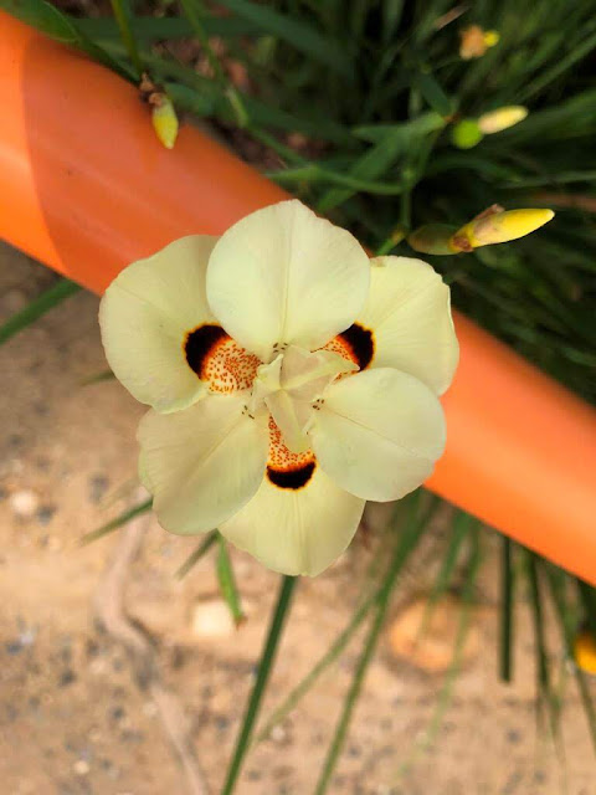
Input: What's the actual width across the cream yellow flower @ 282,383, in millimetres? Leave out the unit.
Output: 56
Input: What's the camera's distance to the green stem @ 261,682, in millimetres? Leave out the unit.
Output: 239
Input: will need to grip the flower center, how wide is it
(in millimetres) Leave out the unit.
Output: 13
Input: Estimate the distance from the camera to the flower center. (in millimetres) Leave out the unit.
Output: 178
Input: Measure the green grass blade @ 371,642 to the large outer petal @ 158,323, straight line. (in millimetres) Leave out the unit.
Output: 147
